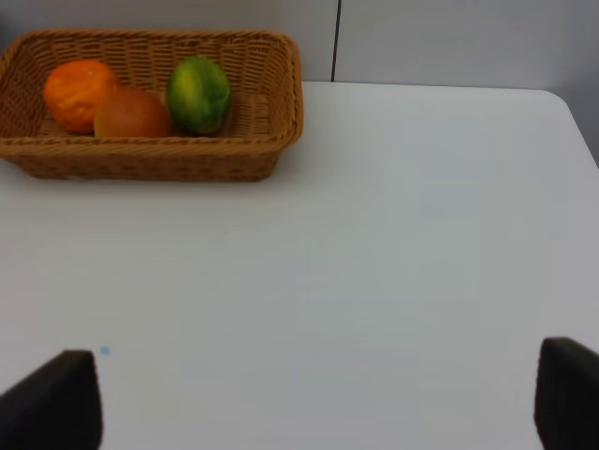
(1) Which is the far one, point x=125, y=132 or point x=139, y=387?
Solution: Point x=125, y=132.
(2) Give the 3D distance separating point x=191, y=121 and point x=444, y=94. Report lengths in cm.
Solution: 29.4 centimeters.
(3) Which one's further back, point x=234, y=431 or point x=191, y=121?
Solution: Point x=191, y=121.
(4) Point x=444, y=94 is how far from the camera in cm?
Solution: 65.4 centimeters.
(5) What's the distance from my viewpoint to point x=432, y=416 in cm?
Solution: 39.3 centimeters.
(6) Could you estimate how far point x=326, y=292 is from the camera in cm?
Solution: 46.1 centimeters.
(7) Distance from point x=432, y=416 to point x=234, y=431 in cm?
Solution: 13.5 centimeters.
